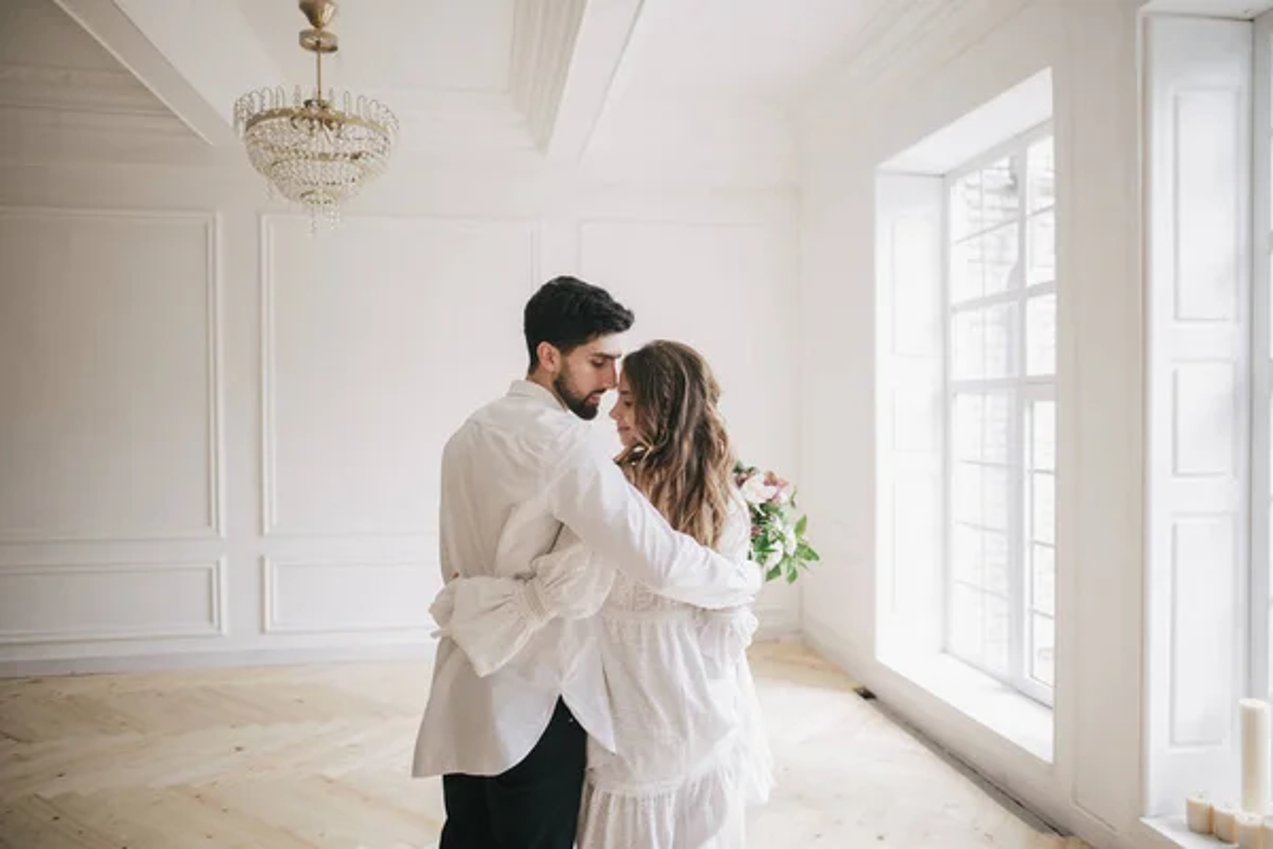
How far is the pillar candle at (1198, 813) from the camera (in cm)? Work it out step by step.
Opposite edges: (1200, 796), (1200, 834)
Physical size ≈ 10.4 cm
Size in the image = 834 − 796 = 38 px
Focal length ≈ 930 px
Depth = focal length × physical size ÷ size in the image = 930 × 10.4 ÷ 38 = 254.5 cm
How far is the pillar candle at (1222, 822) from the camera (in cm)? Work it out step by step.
Opposite edges: (1225, 806), (1224, 841)
Physical size ≈ 9.6 cm
Size in the image = √((1225 − 1224)² + (841 − 806)²) = 35 px
Depth = focal length × physical size ÷ size in the image = 930 × 9.6 ÷ 35 = 255.1 cm
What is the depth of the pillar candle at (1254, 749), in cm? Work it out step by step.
Opposite edges: (1256, 698), (1256, 815)
Physical size ≈ 31.7 cm
Size in the image = 815 − 698 = 117 px
Depth = focal length × physical size ÷ size in the image = 930 × 31.7 ÷ 117 = 252.0 cm
